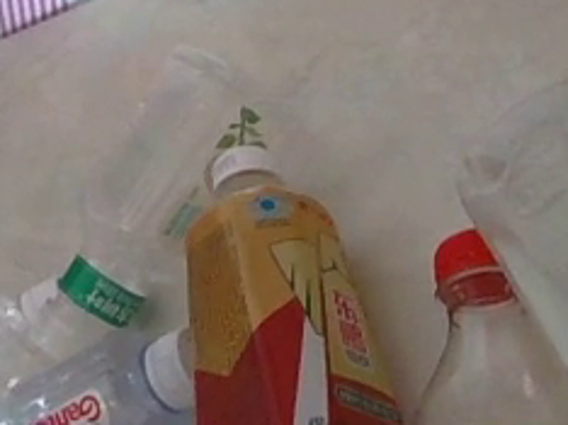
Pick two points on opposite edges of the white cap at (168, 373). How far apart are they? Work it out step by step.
Physical size: about 3.1 cm
Edge pixels: (168, 333), (168, 409)
Size in pixels = 409 - 333 = 76 px
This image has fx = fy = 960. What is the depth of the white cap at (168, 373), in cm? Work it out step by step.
Depth = focal length * physical size / size in pixels = 960 * 3.1 / 76 = 39.2 cm
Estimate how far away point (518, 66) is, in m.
0.397
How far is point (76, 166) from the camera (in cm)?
59.2
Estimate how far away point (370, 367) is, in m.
0.334
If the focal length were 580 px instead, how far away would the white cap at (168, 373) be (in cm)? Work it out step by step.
Depth = focal length * physical size / size in pixels = 580 * 3.1 / 76 = 23.7 cm
